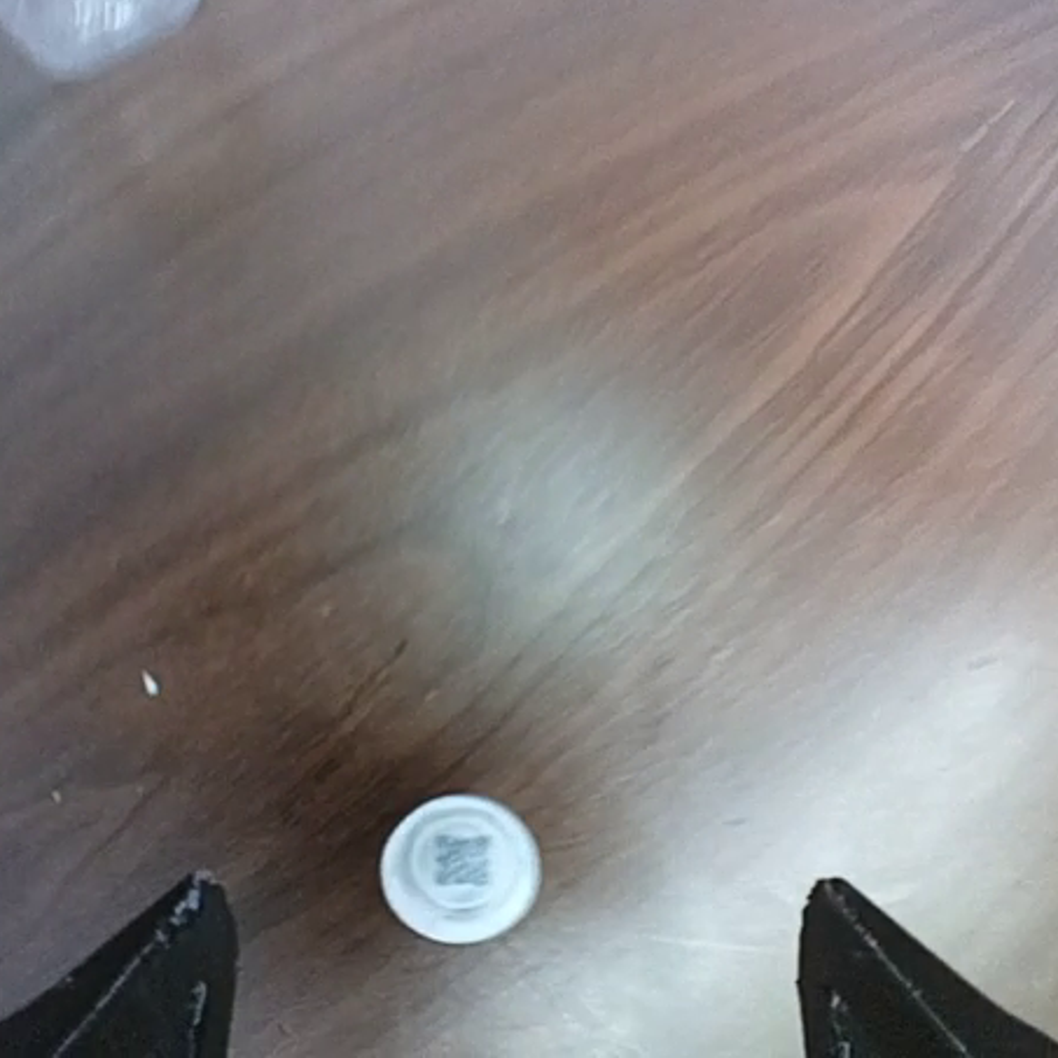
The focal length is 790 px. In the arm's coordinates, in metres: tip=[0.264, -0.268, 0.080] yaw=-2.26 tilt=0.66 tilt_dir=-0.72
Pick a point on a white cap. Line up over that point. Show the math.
White cap: at (458, 865)
Spot straight below the gripper: (509, 844)
Gap right in the image ≈ -0.010 m
Gap up in the image ≈ -0.005 m
Image right, in the arm's axes = (cos(yaw), sin(yaw)) = (cos(-2.26), sin(-2.26)) = (-0.636, -0.772)
Image up, in the arm's axes = (-sin(yaw), cos(yaw)) = (0.772, -0.636)
Move = gap right * image right + gap up * image up = -0.010 * (-0.636, -0.772) + (-0.005) * (0.772, -0.636) = (0.003, 0.011) m
Goal = tip + move = (0.264, -0.268) + (0.003, 0.011) = (0.267, -0.257) m
Length of the move = sqrt(0.003^2 + 0.011^2) = 0.011 m
Lined up already (within 0.02 m)? 0.011 < 0.02, so yes
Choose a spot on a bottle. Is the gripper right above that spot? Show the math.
Bottle: at (80, 1)
Spot straight below the gripper: (509, 844)
Gap right in the image ≈ -0.124 m
Gap up in the image ≈ 0.212 m
Image right, in the arm's axes = (cos(yaw), sin(yaw)) = (cos(-2.26), sin(-2.26)) = (-0.636, -0.772)
Image up, in the arm's axes = (-sin(yaw), cos(yaw)) = (0.772, -0.636)
Move = gap right * image right + gap up * image up = -0.124 * (-0.636, -0.772) + 0.212 * (0.772, -0.636) = (0.243, -0.039) m
Goal = tip + move = (0.264, -0.268) + (0.243, -0.039) = (0.507, -0.307) m
Length of the move = sqrt(0.243^2 + (-0.039)^2) = 0.246 m
Lined up (within 0.02 m)? 0.246 >= 0.02, so no
